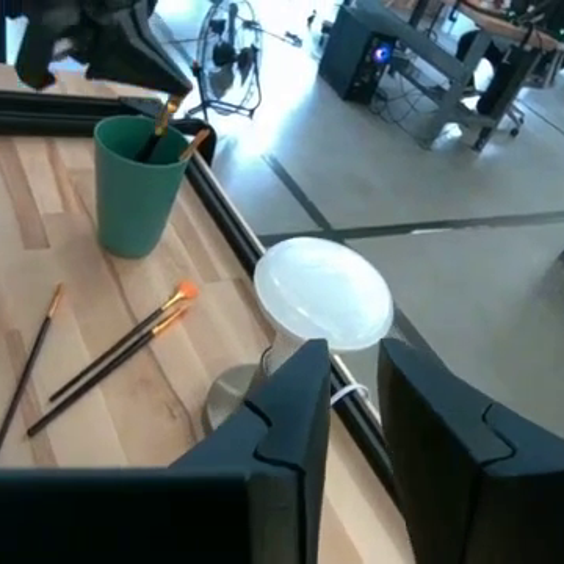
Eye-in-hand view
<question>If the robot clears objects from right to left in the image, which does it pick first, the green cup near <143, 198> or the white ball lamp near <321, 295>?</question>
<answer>The white ball lamp.</answer>
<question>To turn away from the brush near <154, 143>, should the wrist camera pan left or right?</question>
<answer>Right.</answer>
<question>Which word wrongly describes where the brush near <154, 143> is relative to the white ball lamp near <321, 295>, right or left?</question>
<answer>Right.</answer>
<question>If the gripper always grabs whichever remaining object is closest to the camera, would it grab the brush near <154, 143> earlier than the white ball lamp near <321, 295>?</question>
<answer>No.</answer>
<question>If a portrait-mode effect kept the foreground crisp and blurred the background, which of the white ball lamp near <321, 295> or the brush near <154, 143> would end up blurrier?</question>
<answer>The brush.</answer>
